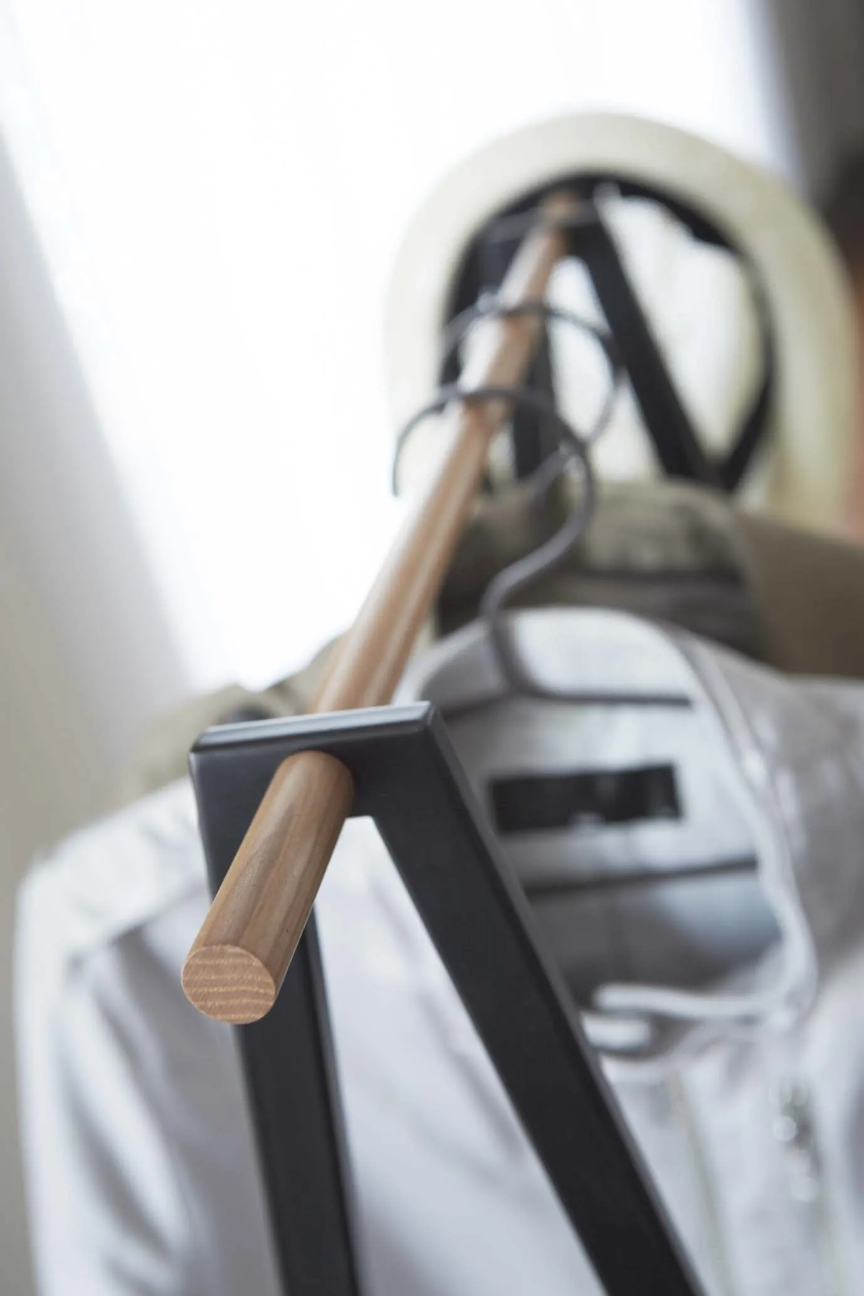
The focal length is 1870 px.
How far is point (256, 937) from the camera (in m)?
0.572
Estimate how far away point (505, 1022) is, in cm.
64.7
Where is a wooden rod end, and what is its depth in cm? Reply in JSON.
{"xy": [228, 984], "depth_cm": 57.3}
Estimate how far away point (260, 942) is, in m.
0.571
